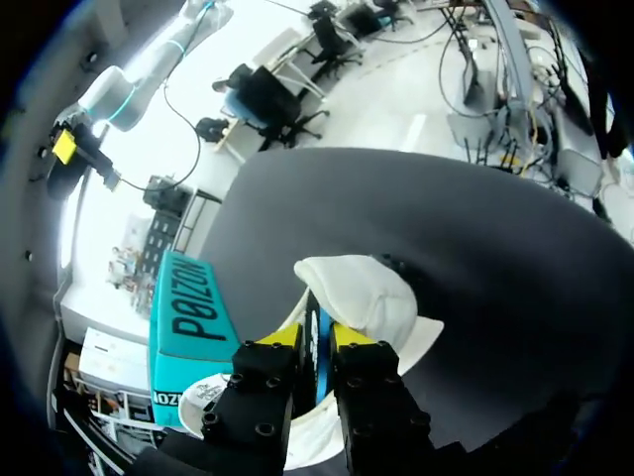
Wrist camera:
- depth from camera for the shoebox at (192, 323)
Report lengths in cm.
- 31.1 cm
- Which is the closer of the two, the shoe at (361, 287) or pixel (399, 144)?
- the shoe at (361, 287)
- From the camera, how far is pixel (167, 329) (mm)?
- 257 mm
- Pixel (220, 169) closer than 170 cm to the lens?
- no
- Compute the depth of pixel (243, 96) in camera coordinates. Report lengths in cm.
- 142.2 cm
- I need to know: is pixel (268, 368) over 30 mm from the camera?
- yes
